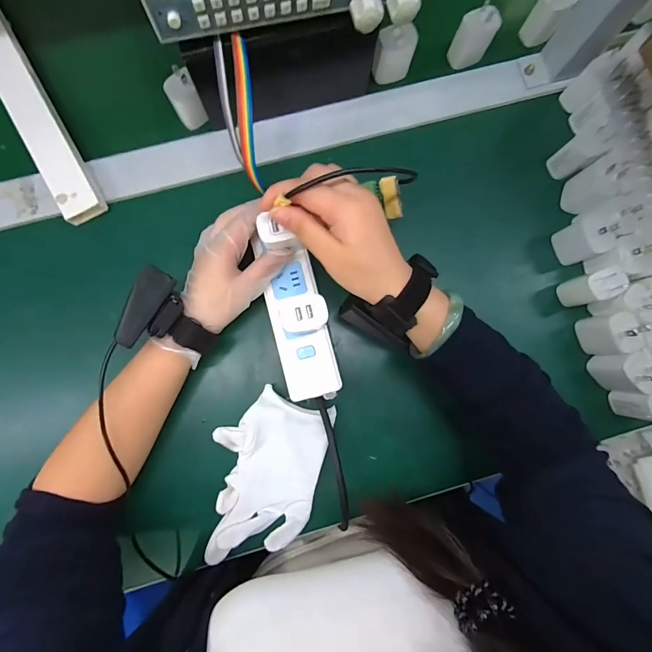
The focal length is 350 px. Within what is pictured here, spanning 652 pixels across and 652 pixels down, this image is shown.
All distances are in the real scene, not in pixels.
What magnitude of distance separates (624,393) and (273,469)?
0.38 metres

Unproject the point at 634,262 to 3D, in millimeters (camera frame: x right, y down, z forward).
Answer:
(312, -65, 352)

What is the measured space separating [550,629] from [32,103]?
0.62 meters

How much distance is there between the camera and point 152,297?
296 mm

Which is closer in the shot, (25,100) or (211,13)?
(211,13)

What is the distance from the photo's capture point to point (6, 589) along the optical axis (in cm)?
25.3

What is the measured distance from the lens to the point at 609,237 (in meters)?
0.35

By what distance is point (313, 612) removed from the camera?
245mm

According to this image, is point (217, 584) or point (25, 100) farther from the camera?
point (25, 100)

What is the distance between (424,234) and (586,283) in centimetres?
18.8

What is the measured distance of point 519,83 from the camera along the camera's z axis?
0.41m

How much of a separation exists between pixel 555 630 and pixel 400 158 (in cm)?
44.7

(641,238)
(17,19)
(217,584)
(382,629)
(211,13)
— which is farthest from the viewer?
(17,19)

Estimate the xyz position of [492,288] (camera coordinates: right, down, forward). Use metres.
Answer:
(0.204, -0.046, 0.429)

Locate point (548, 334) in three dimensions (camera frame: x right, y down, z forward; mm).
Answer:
(251, 10, 393)

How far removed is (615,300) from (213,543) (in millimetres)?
476

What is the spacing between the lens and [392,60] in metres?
0.40

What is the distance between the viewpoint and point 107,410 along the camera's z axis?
29.5 centimetres

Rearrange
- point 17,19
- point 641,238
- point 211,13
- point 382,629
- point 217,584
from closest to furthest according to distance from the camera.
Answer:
point 382,629, point 211,13, point 217,584, point 641,238, point 17,19

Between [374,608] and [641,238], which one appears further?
[641,238]

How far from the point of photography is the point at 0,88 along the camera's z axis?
1.199 feet

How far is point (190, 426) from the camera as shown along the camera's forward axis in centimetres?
36.4

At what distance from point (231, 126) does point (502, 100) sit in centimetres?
32.0
